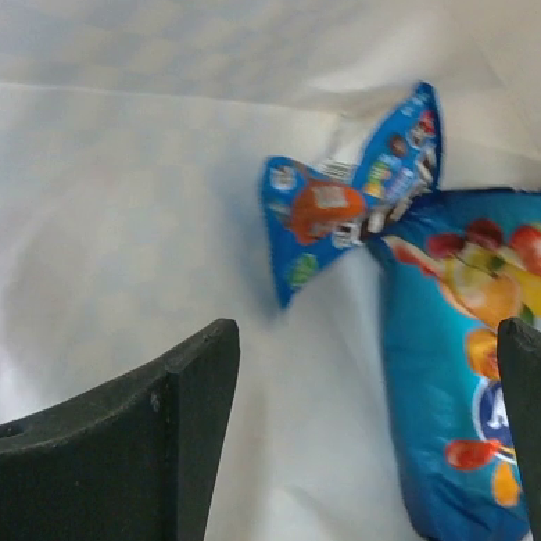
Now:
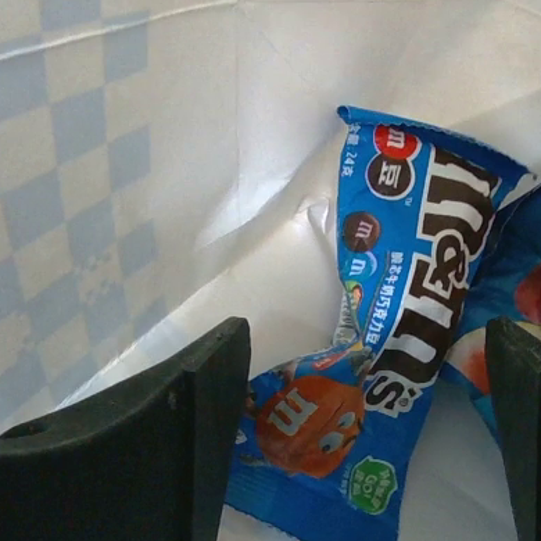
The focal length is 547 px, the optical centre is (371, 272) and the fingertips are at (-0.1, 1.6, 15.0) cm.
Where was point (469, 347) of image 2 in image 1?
[397, 243]
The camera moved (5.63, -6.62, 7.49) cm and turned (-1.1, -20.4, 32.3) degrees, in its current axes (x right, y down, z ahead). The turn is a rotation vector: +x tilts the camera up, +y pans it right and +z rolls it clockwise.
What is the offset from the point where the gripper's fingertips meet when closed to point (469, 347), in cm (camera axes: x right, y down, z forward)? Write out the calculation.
Match in image 1: (397, 243)
Lens distortion: small
Without the rotation = (397, 243) rotated by (1.1, 20.4, -32.3) degrees = (568, 163)
Parallax in y = 163 - 347 = -184 px
Pixels from centre = 163 - 272 = -109 px
Depth = (focal length * move down - pixels from centre * move ahead) / parallax = (547 * (-6.62) - (-109) * 7.49) / (-184) = (-3621.14 - (-816.41)) / (-184) = -2804.73 / (-184) = 15.2 cm
Right of the camera = (x - centre x) * depth / focal length = (469 - 371) * 15.2 / 547 = 2.7 cm
Down from the camera = (y - centre y) * depth / focal length = (347 - 272) * 15.2 / 547 = 2.1 cm
From the fingertips = (right, down, depth) - fingertips = (2.7, 2.1, 15.2) - (-0.1, 1.6, 15.0) = (2.8, 0.5, 0.2) cm
Would closing now pinch that exact spot? maybe
